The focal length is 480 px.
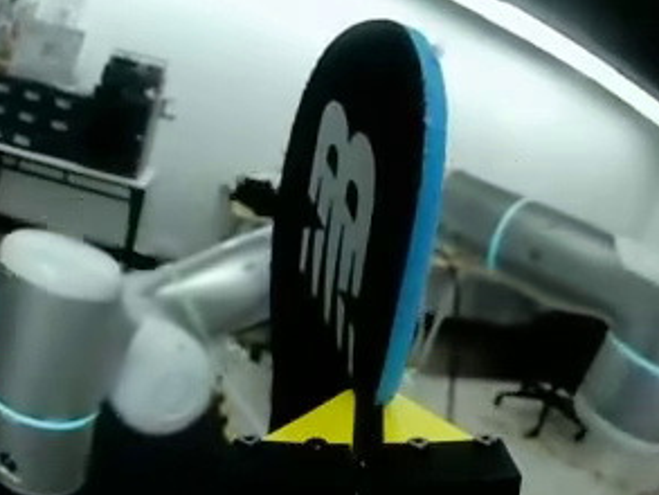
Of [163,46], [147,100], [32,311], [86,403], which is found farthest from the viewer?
[163,46]

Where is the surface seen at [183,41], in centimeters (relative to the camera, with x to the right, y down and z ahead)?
(-95.0, -127.5, 270.6)

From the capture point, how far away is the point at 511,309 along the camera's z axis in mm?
3875

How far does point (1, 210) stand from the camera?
109.36 inches

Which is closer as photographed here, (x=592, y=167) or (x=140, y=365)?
(x=140, y=365)

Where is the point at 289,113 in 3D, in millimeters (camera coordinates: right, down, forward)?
(-272, -864, 2999)

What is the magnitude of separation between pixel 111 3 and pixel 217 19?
72.4 centimetres

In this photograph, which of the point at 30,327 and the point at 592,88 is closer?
the point at 30,327

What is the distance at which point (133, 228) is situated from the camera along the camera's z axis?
2937mm

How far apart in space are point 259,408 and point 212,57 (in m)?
2.088

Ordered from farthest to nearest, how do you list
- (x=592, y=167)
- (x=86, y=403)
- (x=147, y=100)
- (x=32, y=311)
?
(x=592, y=167) → (x=147, y=100) → (x=86, y=403) → (x=32, y=311)

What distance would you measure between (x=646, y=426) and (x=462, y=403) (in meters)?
2.600

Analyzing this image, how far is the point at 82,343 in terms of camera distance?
0.904 ft

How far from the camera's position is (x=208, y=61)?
278.0cm

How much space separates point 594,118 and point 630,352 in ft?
13.344

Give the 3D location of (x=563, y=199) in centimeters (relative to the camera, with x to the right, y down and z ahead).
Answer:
(201.1, -39.8, 373.7)

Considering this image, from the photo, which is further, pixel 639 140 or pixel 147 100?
pixel 639 140

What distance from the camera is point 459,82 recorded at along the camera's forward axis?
323.4cm

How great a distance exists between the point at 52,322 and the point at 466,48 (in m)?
3.489

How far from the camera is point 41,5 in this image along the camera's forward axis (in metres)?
2.392

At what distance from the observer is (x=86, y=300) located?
0.271 metres

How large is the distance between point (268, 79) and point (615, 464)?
10.712 feet

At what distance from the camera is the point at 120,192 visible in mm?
2943
